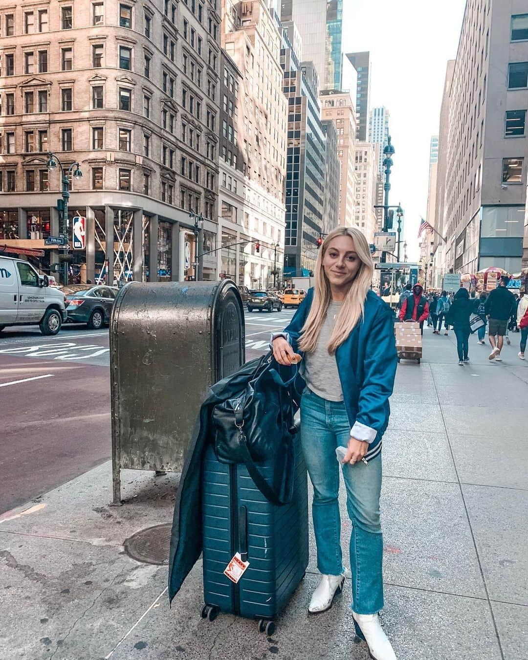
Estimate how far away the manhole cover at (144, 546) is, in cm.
332.8
